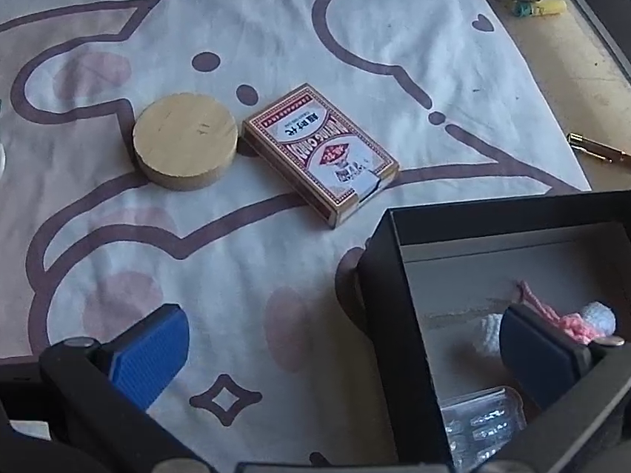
For a vector drawn from the pen at (598, 149) to the wooden disc at (187, 136) in image coordinates, does its horizontal component point right or left?
=> Left.
If I put my fingers on the right side of the wooden disc at (187, 136), from the camera's view, are they between the wooden disc at (187, 136) and the pen at (598, 149)?
=> Yes.
Would the centre of the photo get closer to the black box at (438, 266) if the black box at (438, 266) were nudged slightly rightward?
=> No.
